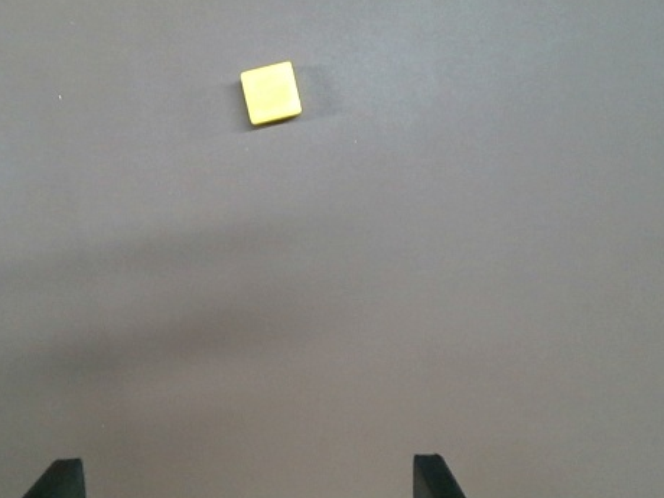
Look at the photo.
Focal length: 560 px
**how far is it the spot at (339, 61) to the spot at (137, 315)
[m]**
0.348 m.

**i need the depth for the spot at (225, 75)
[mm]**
568 mm.

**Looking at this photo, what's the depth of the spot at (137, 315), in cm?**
60.6 cm.

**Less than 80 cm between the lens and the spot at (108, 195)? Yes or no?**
Yes.

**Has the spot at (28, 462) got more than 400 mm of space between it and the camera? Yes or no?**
Yes.

